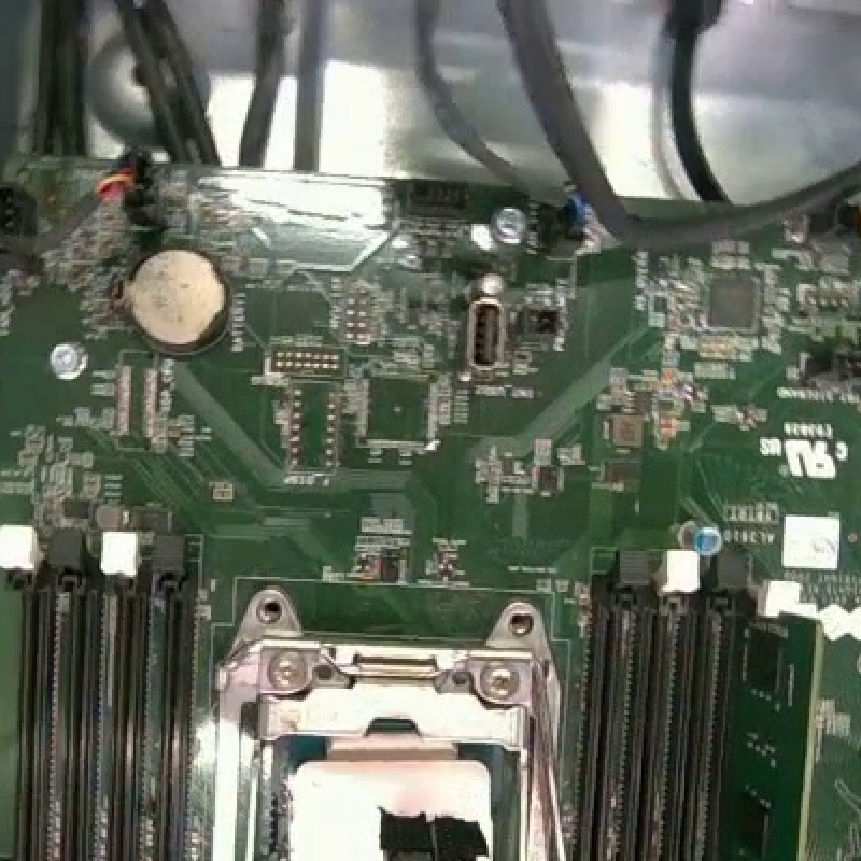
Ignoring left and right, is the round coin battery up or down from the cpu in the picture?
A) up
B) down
A)
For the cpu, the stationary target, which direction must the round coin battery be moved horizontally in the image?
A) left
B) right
B)
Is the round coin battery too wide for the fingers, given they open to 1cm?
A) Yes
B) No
A)
